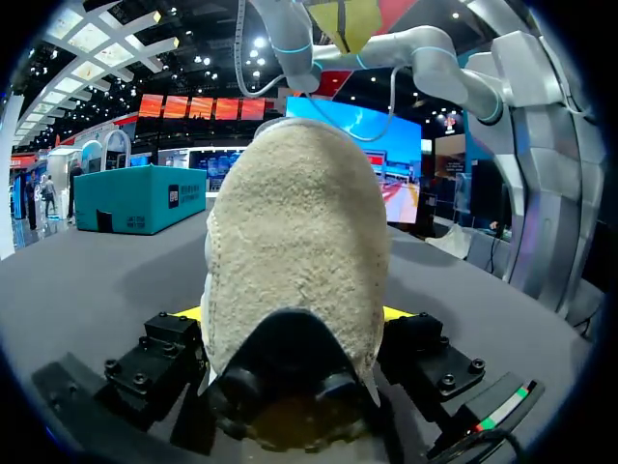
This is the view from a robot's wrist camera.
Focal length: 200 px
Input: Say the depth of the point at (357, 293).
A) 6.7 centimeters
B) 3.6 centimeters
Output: A
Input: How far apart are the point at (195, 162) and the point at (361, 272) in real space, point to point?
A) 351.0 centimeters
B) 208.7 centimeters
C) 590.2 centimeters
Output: C
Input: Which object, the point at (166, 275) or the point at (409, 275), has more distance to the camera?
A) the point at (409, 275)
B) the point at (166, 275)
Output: A
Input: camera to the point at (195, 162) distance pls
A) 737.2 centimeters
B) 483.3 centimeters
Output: B
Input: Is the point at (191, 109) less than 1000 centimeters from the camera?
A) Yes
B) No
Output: A
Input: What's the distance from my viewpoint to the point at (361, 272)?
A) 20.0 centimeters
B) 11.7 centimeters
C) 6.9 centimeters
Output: C
